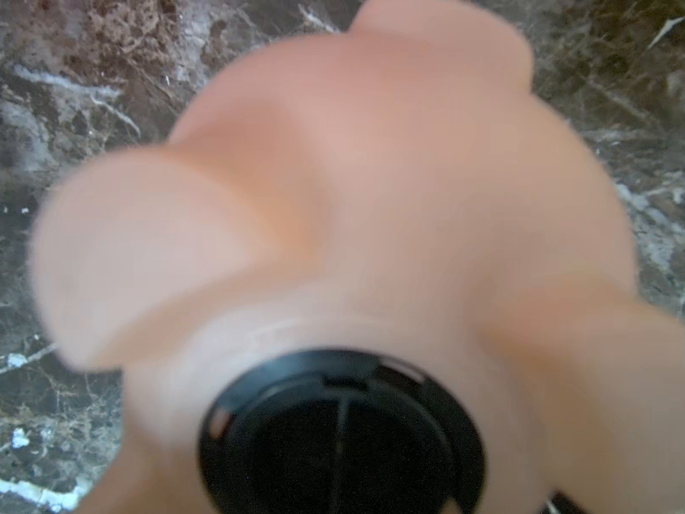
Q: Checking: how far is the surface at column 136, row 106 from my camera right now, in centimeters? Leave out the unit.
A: 13.4
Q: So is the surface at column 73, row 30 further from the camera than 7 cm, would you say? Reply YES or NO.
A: YES
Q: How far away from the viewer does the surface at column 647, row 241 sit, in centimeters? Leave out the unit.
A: 12.8
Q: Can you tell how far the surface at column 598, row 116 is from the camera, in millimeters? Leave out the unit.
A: 124
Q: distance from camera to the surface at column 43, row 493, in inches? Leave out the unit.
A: 6.2
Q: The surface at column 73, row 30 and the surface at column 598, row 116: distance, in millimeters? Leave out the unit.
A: 237
